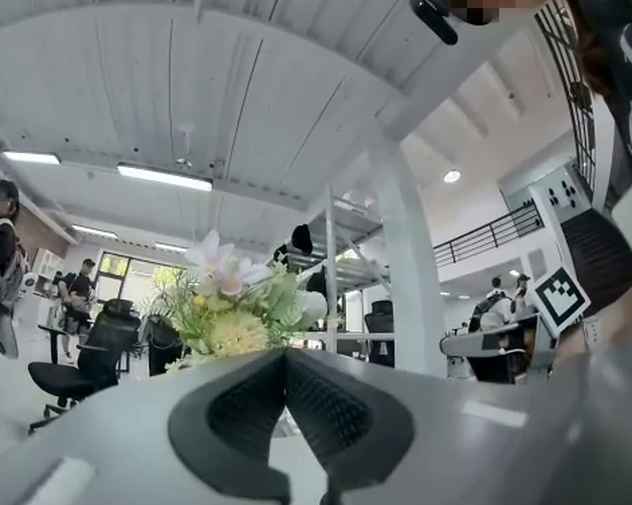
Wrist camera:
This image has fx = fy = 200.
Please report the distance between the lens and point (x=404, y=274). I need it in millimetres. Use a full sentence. Along the camera's viewing axis, point (x=404, y=274) is 1246 millimetres out.
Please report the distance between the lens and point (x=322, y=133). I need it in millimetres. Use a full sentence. Along the camera's viewing axis, point (x=322, y=133) is 2024 millimetres out.
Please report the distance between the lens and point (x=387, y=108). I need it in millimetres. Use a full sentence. Along the camera's viewing axis, point (x=387, y=108) is 1684 millimetres out.
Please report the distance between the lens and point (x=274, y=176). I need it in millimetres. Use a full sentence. Along the camera's viewing axis, point (x=274, y=176) is 2614 millimetres out.
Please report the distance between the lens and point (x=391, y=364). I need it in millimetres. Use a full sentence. Along the camera's viewing axis, point (x=391, y=364) is 2304 millimetres out.
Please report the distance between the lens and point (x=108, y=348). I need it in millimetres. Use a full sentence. Along the camera's viewing axis, point (x=108, y=348) is 913 millimetres out.
